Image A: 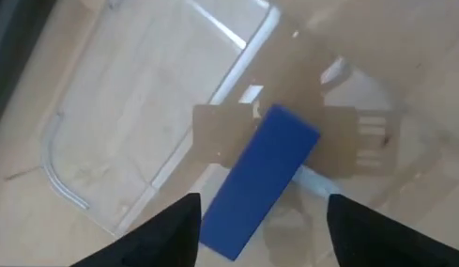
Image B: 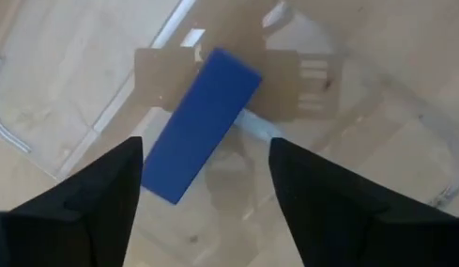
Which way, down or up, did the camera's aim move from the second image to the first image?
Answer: up
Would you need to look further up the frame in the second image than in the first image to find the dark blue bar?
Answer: yes
